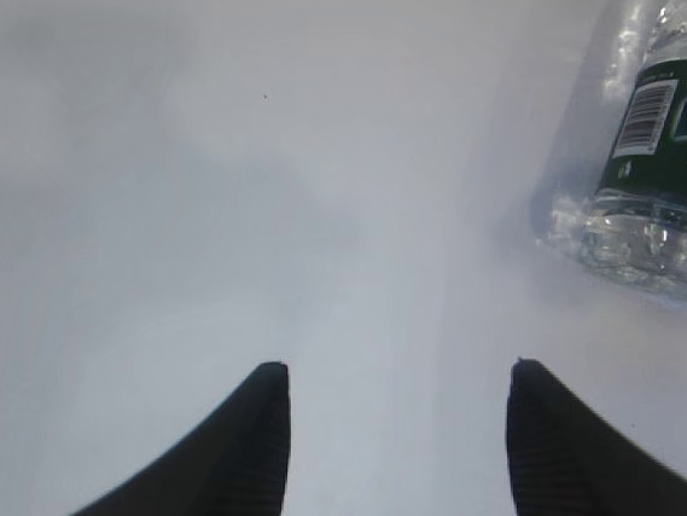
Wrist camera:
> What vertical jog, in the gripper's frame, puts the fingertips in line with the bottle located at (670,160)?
2.3 cm up
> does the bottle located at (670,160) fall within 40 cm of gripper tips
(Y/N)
Y
